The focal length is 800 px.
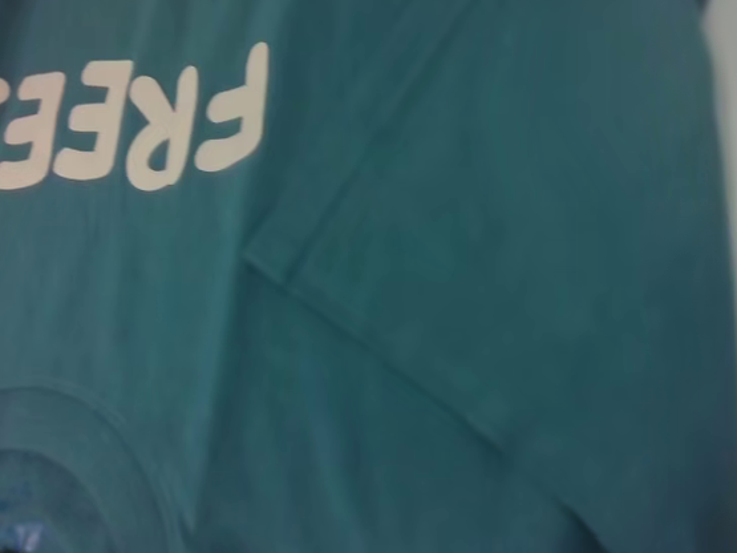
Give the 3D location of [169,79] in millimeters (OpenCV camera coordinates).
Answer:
(-80, -80, 326)

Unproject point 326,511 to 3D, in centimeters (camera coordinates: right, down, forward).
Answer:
(-1.3, 7.0, 24.3)

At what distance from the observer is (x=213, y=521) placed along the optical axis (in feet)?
0.855

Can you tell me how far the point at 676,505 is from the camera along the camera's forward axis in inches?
7.66

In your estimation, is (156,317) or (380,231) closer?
(380,231)

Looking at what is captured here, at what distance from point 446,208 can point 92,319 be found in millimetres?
149

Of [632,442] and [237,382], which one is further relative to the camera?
[237,382]

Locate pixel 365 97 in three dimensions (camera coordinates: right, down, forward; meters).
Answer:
(-0.001, -0.061, 0.275)

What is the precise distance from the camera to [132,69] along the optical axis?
1.110ft

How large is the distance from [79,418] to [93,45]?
16.2 centimetres

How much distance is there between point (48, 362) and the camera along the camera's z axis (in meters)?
0.316

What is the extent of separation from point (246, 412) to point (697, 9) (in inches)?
7.19

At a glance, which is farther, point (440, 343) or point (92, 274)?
point (92, 274)

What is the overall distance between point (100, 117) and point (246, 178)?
89 millimetres

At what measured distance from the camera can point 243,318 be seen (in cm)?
27.6

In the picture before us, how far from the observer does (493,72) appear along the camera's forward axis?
0.251m

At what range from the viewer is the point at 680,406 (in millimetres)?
200

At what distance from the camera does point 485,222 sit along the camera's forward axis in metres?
0.240

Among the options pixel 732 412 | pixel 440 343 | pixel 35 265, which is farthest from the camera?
pixel 35 265

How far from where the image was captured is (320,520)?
0.243 metres

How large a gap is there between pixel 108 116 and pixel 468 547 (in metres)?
0.228

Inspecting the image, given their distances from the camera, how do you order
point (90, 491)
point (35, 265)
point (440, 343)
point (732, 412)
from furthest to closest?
point (35, 265)
point (90, 491)
point (440, 343)
point (732, 412)

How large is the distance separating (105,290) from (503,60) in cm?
17.2
